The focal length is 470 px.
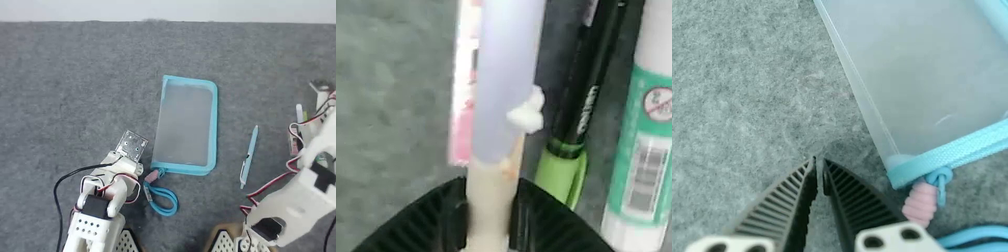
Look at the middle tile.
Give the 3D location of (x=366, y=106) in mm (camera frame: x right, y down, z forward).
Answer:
(-44, -6, 152)

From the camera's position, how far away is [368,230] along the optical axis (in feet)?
0.572

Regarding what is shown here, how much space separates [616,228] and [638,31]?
6.1cm

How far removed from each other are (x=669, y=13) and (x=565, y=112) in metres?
0.040

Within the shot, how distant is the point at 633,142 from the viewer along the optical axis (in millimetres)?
132

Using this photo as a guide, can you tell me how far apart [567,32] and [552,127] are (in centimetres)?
2.9

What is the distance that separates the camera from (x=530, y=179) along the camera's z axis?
16.1 cm

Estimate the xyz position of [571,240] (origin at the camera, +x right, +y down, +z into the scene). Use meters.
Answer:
(0.015, 0.026, 0.105)

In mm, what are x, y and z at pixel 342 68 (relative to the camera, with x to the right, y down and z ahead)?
(-50, -18, 147)

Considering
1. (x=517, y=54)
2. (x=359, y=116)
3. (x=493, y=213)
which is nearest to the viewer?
(x=517, y=54)

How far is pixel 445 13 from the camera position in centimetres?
13.7

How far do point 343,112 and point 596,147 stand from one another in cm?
8.3

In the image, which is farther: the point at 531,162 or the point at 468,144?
the point at 531,162

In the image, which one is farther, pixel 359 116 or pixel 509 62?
pixel 359 116

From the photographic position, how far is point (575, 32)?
0.136 metres

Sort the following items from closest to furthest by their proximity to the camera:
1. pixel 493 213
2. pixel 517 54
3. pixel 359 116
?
pixel 517 54
pixel 493 213
pixel 359 116

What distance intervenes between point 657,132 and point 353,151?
0.099m

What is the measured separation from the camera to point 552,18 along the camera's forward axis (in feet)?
0.444

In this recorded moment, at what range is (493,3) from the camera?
98 mm

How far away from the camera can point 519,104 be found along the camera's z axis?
0.359 ft

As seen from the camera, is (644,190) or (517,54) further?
(644,190)

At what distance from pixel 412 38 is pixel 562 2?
46mm

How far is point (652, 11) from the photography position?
4.62 inches
